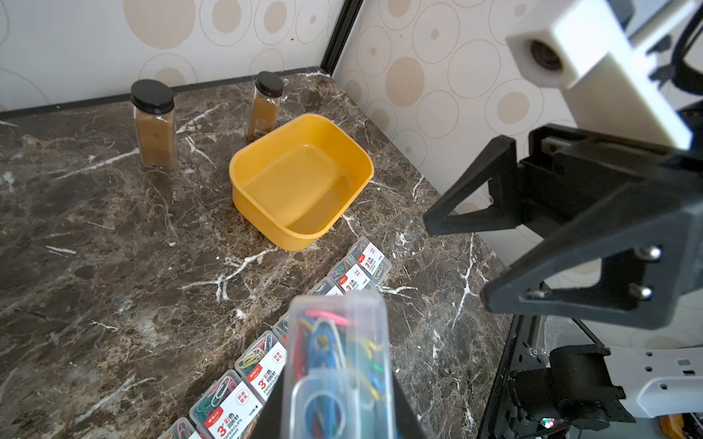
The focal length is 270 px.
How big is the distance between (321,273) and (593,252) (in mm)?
334

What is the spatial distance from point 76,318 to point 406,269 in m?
0.450

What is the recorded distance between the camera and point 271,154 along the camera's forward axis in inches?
17.69

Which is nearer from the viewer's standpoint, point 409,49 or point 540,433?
point 540,433

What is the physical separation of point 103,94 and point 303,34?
1.408 ft

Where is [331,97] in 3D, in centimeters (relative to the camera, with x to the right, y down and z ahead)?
(-5.1, -28.4, 67.6)

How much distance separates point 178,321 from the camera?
0.965 ft

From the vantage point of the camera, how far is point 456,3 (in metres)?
0.571

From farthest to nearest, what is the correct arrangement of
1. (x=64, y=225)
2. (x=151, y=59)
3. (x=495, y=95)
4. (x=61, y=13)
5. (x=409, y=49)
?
(x=409, y=49) > (x=495, y=95) > (x=151, y=59) > (x=61, y=13) > (x=64, y=225)

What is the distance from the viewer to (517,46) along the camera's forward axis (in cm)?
14.2

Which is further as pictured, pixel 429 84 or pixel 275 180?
pixel 429 84

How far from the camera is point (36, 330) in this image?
0.778ft

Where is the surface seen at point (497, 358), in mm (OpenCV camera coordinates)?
(259, 232, 495)

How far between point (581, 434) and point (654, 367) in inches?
9.82

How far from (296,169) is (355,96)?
0.400 m

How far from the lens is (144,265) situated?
306 millimetres

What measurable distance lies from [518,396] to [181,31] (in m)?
0.788

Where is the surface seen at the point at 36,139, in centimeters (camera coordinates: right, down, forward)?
(-39.7, -9.4, 31.8)

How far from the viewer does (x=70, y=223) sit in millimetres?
291

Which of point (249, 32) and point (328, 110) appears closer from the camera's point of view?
point (249, 32)

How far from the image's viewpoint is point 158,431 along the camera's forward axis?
0.244 metres

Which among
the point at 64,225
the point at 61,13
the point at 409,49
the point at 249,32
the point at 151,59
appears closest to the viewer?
the point at 64,225

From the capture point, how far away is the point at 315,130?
20.16 inches
